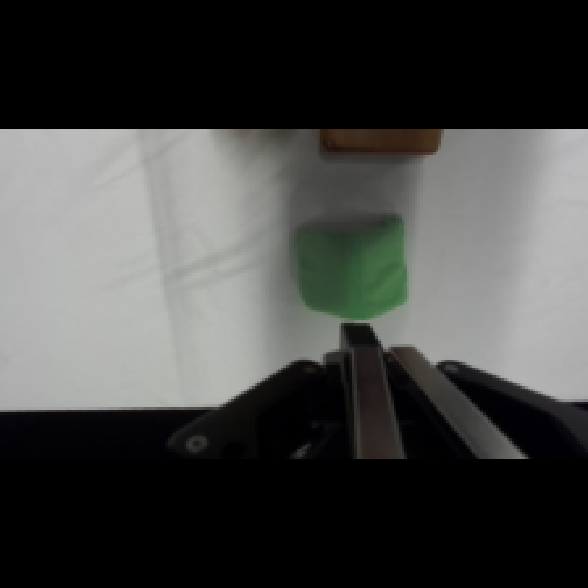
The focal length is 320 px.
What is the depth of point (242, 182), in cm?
28.0
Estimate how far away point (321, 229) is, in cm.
29.2
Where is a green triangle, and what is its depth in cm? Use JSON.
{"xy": [350, 266], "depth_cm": 26.7}
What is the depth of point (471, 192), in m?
0.28
